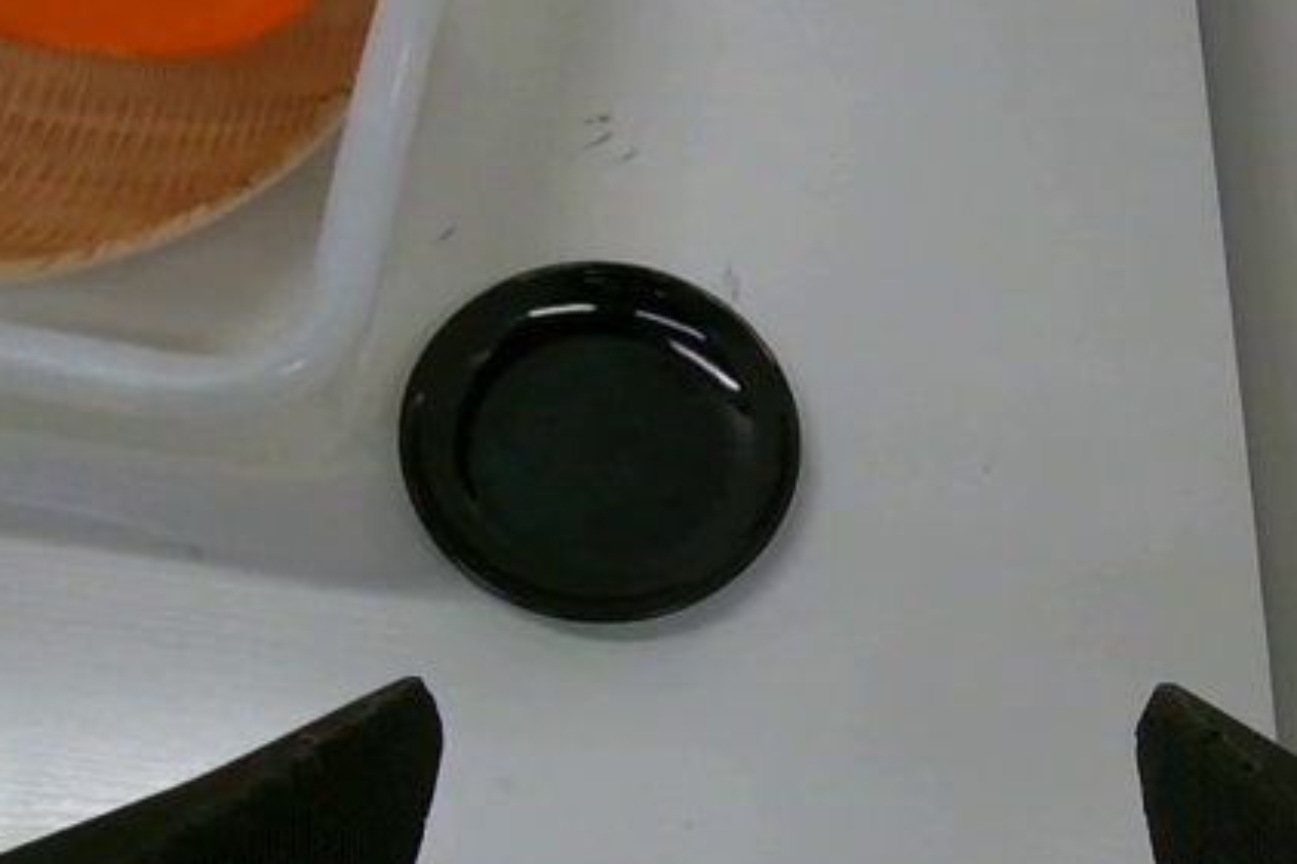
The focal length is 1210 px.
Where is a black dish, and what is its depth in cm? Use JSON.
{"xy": [597, 419], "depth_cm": 46.3}
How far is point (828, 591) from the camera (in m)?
0.469
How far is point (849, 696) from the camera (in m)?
0.457
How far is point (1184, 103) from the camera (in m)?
0.584
